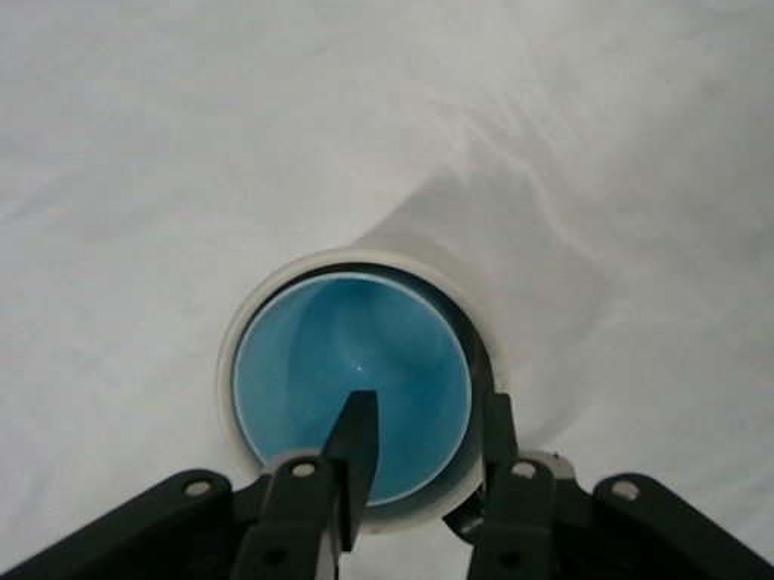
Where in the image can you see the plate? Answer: I don't see any plate in this image.
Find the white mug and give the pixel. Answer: <256, 316>
